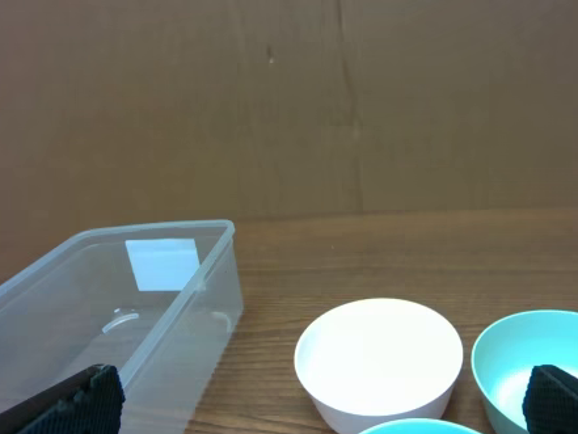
Input: Right or left: which way would the container at (125, 302) need to move to be horizontally centred in the frame?
Output: Right.
Input: If the container at (125, 302) were picked up and set down at the white bowl at (378, 349), which way would it have moved across the image: left or right?
Output: Right.
